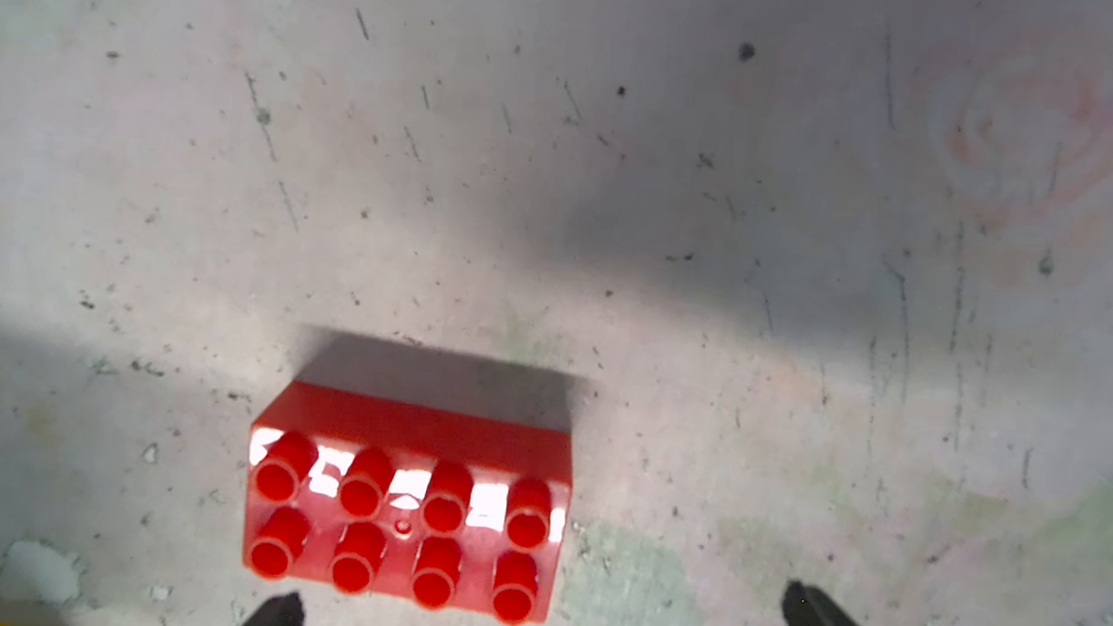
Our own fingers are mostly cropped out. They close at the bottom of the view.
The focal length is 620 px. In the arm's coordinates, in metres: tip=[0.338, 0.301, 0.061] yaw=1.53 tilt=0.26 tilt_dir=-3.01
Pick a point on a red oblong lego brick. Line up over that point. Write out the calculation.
Red oblong lego brick: at (407, 515)
Where the gripper would land: (537, 521)
Offset right in the image: about -0.026 m
Offset up in the image: about -0.001 m
Image right, in the arm's axes = (cos(yaw), sin(yaw)) = (cos(1.53), sin(1.53)) = (0.041, 0.999)
Image up, in the arm's axes = (-sin(yaw), cos(yaw)) = (-0.999, 0.041)
Move = offset right * image right + offset up * image up = -0.026 * (0.041, 0.999) + (-0.001) * (-0.999, 0.041) = (0.000, -0.026) m
New position = tip + move = (0.338, 0.301) + (0.000, -0.026) = (0.338, 0.275) m
Distance to move = sqrt(0.000^2 + (-0.026)^2) = 0.026 m
Already lined up (within 0.02 m)? 0.026 >= 0.02, so no
